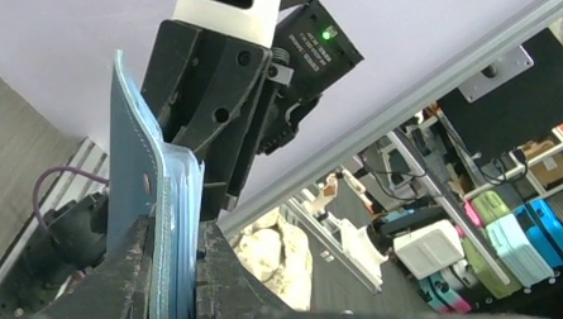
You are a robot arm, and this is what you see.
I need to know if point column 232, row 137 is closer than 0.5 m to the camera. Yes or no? Yes.
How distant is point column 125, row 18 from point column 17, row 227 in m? 0.355 m.
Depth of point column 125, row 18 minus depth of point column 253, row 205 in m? -0.163 m.
